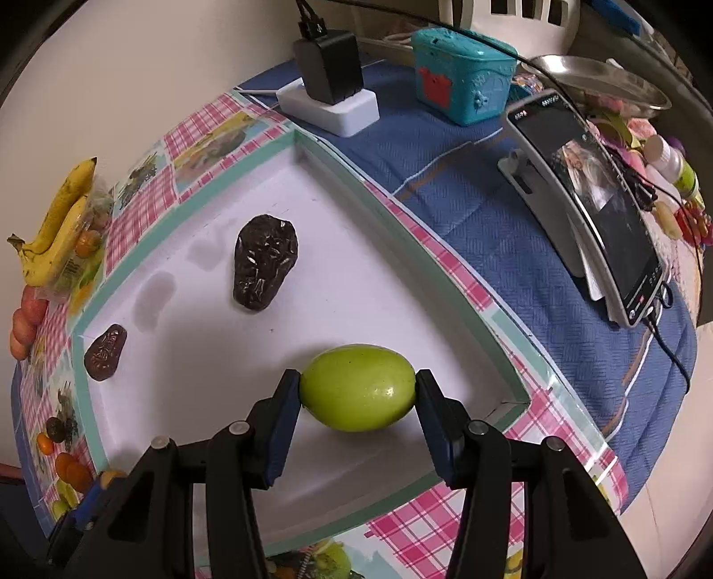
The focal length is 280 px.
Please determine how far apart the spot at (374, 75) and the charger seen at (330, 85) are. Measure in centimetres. roughly 14.6cm
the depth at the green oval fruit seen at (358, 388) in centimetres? Around 10.1cm.
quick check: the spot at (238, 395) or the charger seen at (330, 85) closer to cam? The spot at (238, 395) is closer.
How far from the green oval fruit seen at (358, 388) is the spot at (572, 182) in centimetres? The distance is about 16.6cm.
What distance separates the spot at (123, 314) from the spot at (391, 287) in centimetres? Straight line: 23.9cm.
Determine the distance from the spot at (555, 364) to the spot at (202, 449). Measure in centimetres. Approximately 17.5cm.
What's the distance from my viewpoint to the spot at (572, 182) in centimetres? Its depth is about 11.1cm.
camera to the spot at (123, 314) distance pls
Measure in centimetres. Around 18.7cm.
